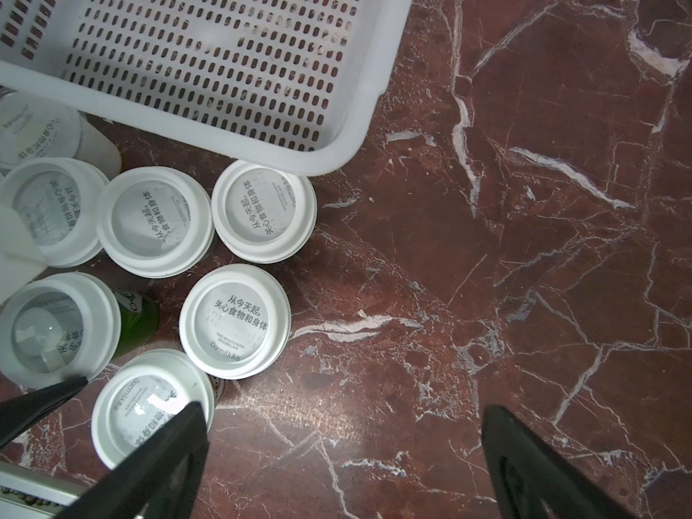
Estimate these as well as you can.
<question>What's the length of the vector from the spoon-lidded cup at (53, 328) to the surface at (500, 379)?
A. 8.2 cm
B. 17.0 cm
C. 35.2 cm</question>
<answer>C</answer>
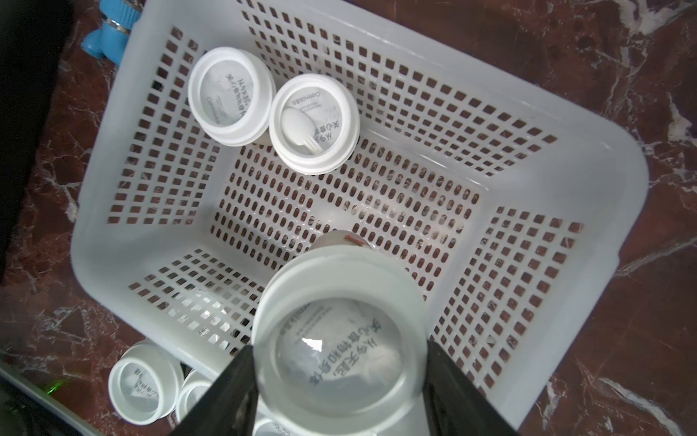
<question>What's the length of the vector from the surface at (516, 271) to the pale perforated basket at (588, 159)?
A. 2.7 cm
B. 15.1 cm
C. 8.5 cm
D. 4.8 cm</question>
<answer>C</answer>
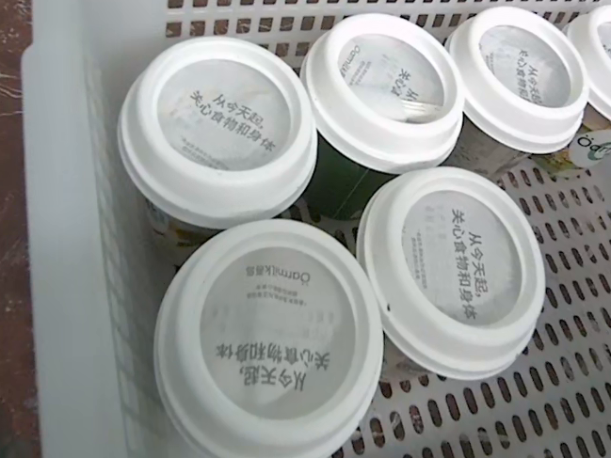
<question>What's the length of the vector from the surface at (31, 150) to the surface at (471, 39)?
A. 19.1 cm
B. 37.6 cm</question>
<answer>A</answer>
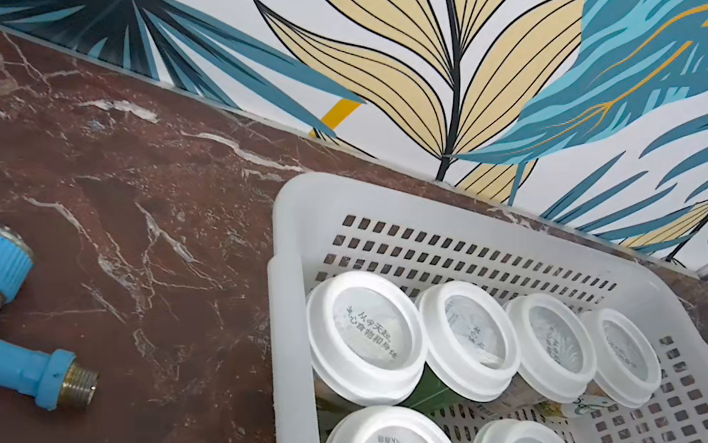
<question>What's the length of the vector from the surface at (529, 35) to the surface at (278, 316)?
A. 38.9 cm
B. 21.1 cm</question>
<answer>A</answer>
